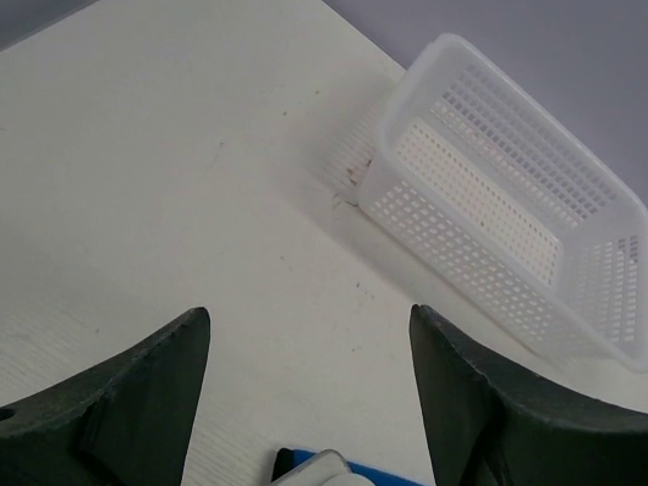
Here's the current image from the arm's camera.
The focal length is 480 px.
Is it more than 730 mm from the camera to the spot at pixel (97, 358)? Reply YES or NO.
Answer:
NO
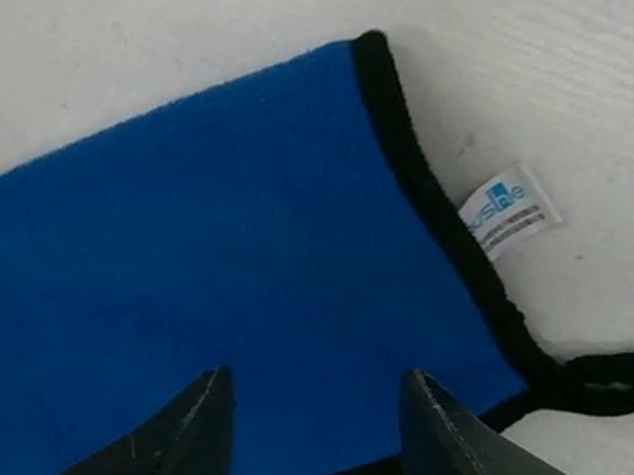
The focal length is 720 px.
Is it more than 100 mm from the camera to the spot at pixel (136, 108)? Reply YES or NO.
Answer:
YES
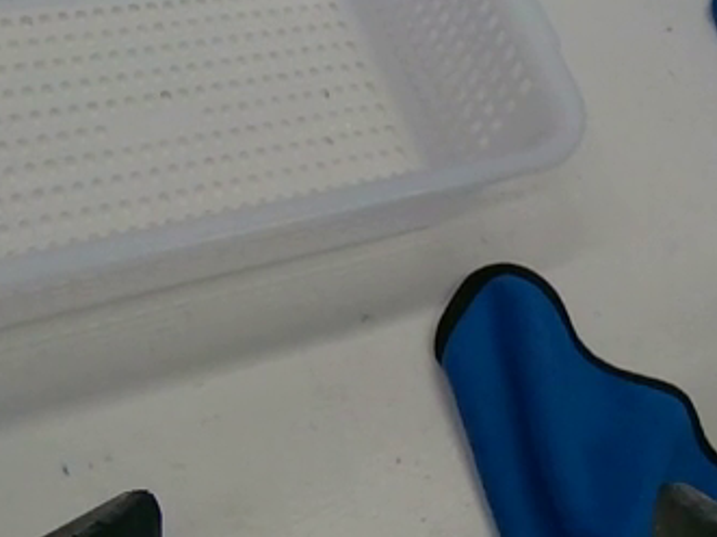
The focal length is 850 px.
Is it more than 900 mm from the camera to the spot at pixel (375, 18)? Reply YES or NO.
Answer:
NO
